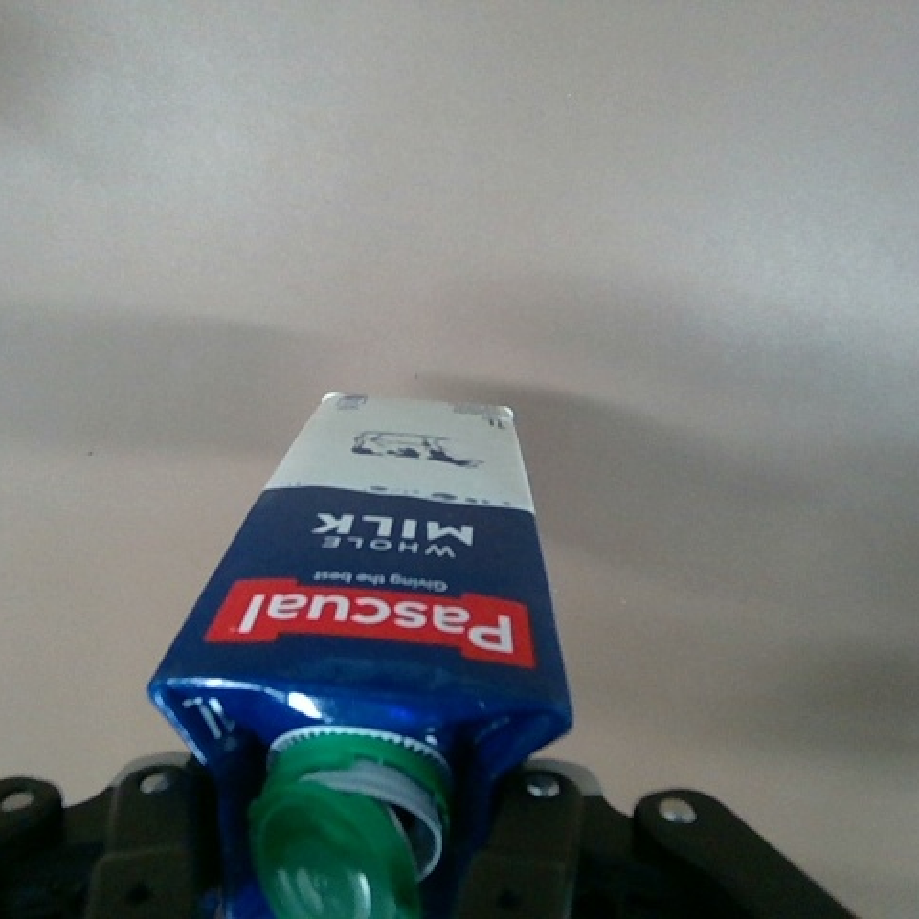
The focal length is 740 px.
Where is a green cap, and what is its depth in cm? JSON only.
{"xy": [332, 852], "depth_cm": 10.6}
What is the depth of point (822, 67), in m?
0.39
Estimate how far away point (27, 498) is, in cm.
46.7
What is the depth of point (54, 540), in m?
0.48
